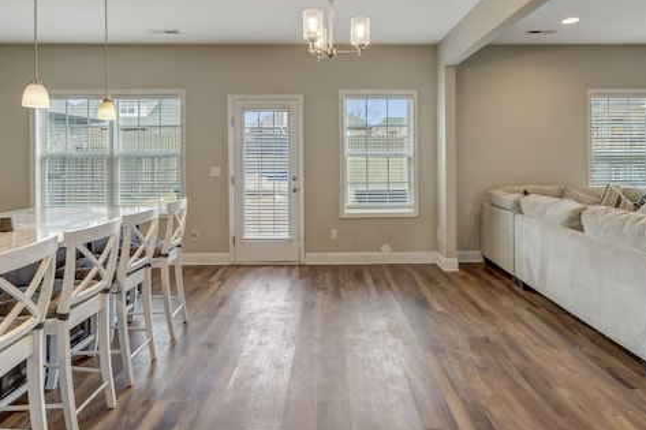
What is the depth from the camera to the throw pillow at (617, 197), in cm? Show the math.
Edges: (600, 199), (635, 206)
Physical span across the line of sight: about 36.4 cm
Span in the image = sqrt((635 - 600)^2 + (206 - 199)^2) = 36 px
Focal length: about 430 px
Depth = focal length * physical span / span in the image = 430 * 36.4 / 36 = 434.8 cm
